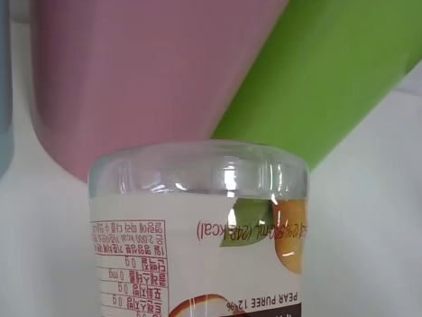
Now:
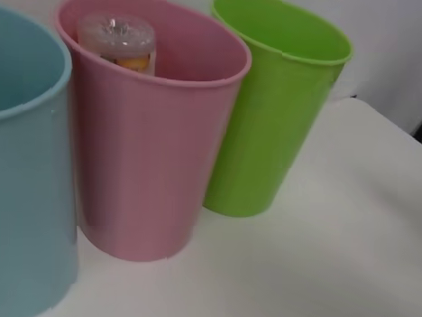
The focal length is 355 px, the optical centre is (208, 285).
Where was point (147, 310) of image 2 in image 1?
[87, 262]
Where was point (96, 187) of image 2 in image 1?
[53, 37]
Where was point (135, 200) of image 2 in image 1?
[110, 79]
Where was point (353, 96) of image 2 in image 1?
out of view
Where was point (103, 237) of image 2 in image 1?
[56, 135]
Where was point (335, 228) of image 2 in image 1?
[375, 237]
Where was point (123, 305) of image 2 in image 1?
[53, 244]
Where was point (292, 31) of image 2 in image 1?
out of view
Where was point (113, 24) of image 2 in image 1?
out of view
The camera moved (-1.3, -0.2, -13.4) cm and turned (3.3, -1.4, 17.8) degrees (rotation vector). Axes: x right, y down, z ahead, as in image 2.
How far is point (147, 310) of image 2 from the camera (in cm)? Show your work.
Match in image 1: (87, 262)
Lens distortion: small
Corrected for the turn = (87, 262) rotated by (-3.3, 1.4, -17.8) degrees = (98, 319)
Shift in x = 98 - 147 = -49 px
Pixels from centre = 98 - 208 = -110 px
Depth = (focal length · move right - pixels from centre · move ahead) / shift = (355 · (-1.3) - (-110) · (-13.4)) / (-49) = (-461.5 - 1474) / (-49) = -1935.5 / (-49) = 39.5 cm
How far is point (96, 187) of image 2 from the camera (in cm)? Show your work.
Match in image 1: (53, 37)
Lens distortion: small
Corrected for the turn = (53, 37) rotated by (-3.3, 1.4, -17.8) degrees = (6, 123)
Shift in x = 6 - 96 = -90 px
Pixels from centre = 6 - 208 = -202 px
Depth = (focal length · move right - pixels from centre · move ahead) / shift = (355 · (-1.3) - (-202) · (-13.4)) / (-90) = (-461.5 - 2706.8) / (-90) = -3168.3 / (-90) = 35.2 cm
